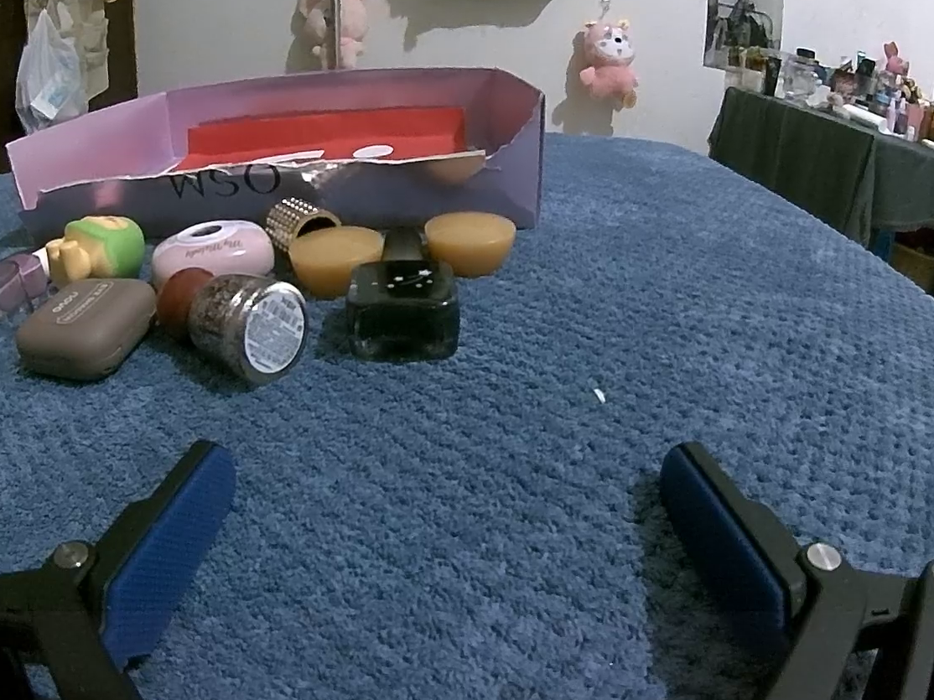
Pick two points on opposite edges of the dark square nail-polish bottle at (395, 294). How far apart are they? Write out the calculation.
True span ≈ 3.2 cm
Edges: (347, 294), (456, 294)
Apparent span = 456 − 347 = 109 px
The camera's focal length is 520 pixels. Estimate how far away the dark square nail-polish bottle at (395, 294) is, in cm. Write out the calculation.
Distance = focal length × true span ÷ apparent span = 520 × 3.2 ÷ 109 = 15.3 cm
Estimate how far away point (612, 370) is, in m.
0.15
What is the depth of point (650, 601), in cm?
8.2
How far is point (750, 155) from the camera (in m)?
1.23
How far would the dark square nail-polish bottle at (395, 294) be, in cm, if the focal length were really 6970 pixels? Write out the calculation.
Distance = focal length × true span ÷ apparent span = 6970 × 3.2 ÷ 109 = 204.6 cm
